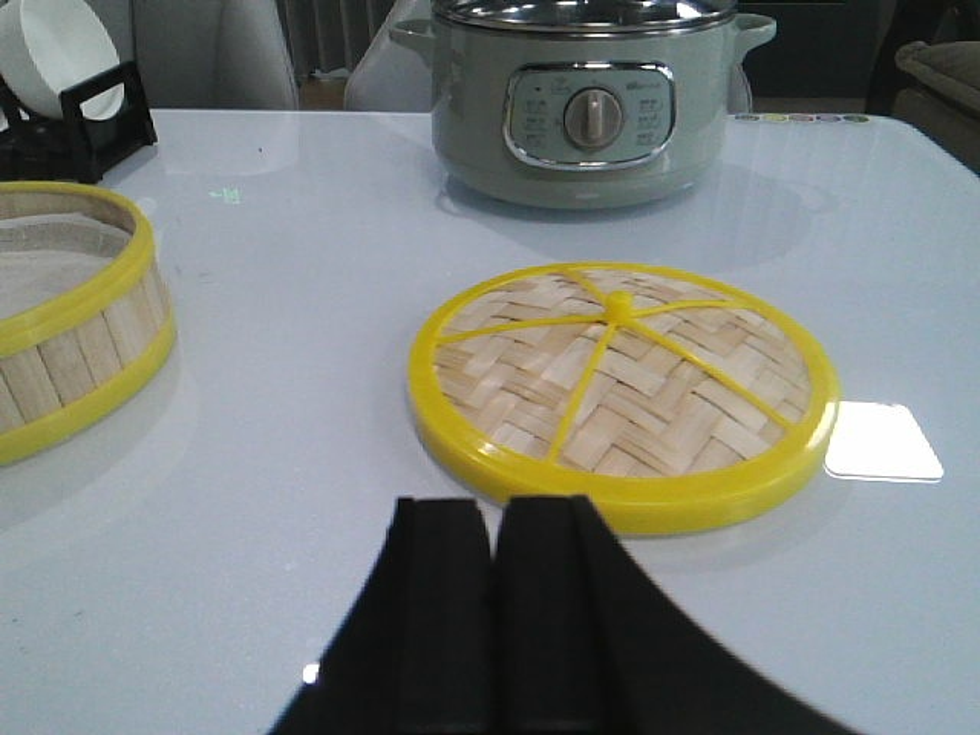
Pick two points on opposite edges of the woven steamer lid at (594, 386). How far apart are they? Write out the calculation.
Actual span ≈ 20.9 cm
Edges: (417, 339), (823, 447)
Span in pixels = √((823 - 417)² + (447 - 339)²) = 420 px
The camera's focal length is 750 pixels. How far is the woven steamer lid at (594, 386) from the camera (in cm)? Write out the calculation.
Distance = focal length × actual span / span in pixels = 750 × 20.9 / 420 = 37.3 cm
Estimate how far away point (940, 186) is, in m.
0.652
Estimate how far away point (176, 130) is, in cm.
80.1
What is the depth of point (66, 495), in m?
0.344
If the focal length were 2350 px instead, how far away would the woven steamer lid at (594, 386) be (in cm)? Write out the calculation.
Distance = focal length × actual span / span in pixels = 2350 × 20.9 / 420 = 116.9 cm
